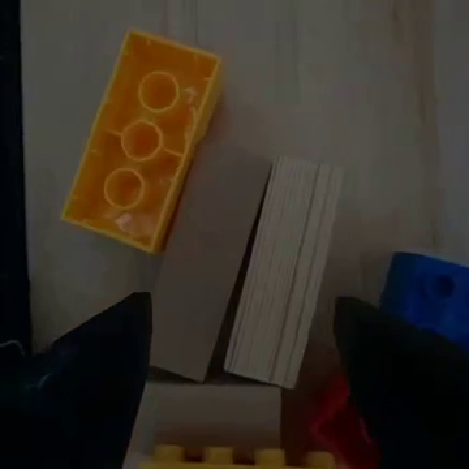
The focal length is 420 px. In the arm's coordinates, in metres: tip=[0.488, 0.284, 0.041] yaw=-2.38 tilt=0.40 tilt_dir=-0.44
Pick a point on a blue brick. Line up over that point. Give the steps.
Blue brick: at (452, 302)
Spot straight below the gripper: (253, 295)
Gap right in the image ≈ 0.058 m
Gap up in the image ≈ 0.000 m
Image right, in the arm's axes = (cos(yaw), sin(yaw)) = (cos(-2.38), sin(-2.38)) = (-0.724, -0.690)
Image up, in the arm's axes = (-sin(yaw), cos(yaw)) = (0.690, -0.724)
Move = gap right × image right + gap up × image up = 0.058 × (-0.724, -0.690) + 0.000 × (0.690, -0.724) = (-0.042, -0.040) m
New position = tip + move = (0.488, 0.284) + (-0.042, -0.040) = (0.446, 0.244) m
Distance to move = √((-0.042)² + (-0.040)²) = 0.058 m
Lined up before moving (within 0.02 m)? 0.058 ≥ 0.02, so no
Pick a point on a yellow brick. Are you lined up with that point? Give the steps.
Yellow brick: at (142, 137)
Spot straight below the gripper: (253, 295)
Gap right in the image ≈ -0.034 m
Gap up in the image ≈ 0.050 m
Image right, in the arm's axes = (cos(yaw), sin(yaw)) = (cos(-2.38), sin(-2.38)) = (-0.724, -0.690)
Image up, in the arm's axes = (-sin(yaw), cos(yaw)) = (0.690, -0.724)
Move = gap right × image right + gap up × image up = -0.034 × (-0.724, -0.690) + 0.050 × (0.690, -0.724) = (0.059, -0.013) m
New position = tip + move = (0.488, 0.284) + (0.059, -0.013) = (0.547, 0.271) m
Distance to move = √(0.059² + (-0.013)²) = 0.060 m
Lined up (within 0.02 m)? 0.060 ≥ 0.02, so no
